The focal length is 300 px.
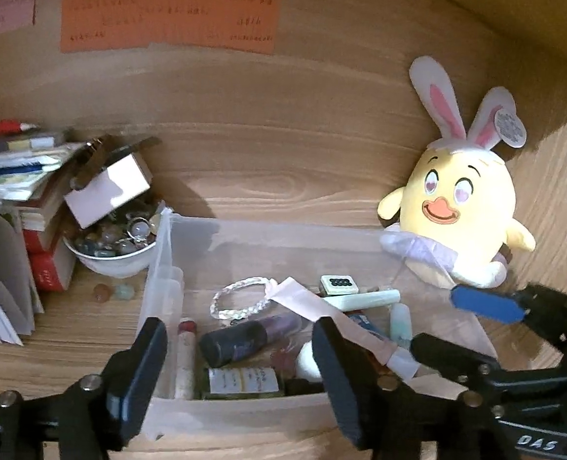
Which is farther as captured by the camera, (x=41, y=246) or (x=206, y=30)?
(x=206, y=30)

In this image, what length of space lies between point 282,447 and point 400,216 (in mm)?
305

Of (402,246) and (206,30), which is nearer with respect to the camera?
(206,30)

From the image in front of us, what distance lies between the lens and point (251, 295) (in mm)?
287

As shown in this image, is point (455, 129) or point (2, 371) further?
point (455, 129)

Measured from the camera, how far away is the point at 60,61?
196 millimetres

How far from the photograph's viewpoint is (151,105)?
25.8 cm

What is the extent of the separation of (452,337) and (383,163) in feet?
0.78

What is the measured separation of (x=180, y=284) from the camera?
0.866ft

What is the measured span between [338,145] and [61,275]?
32.7 centimetres

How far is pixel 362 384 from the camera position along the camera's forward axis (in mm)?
77

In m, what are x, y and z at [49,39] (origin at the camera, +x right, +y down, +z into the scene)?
(-0.209, -0.188, 0.177)

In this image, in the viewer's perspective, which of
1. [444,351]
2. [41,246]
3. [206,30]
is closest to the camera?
[444,351]

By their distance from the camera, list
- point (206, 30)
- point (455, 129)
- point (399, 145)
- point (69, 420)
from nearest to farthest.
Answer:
1. point (69, 420)
2. point (206, 30)
3. point (455, 129)
4. point (399, 145)

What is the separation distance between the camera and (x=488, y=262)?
28.6 centimetres

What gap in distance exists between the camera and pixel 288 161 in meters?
0.34

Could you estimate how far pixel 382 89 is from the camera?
0.32 m

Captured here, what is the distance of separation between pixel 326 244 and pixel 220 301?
0.371 ft

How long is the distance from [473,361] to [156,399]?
159mm

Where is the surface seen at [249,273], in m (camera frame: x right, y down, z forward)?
(-0.033, 0.042, 0.289)

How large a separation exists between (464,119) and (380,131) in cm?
12.4

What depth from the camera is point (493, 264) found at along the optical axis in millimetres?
284

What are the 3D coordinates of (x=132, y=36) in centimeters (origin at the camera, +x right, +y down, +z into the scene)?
(-13.0, -18.3, 21.2)
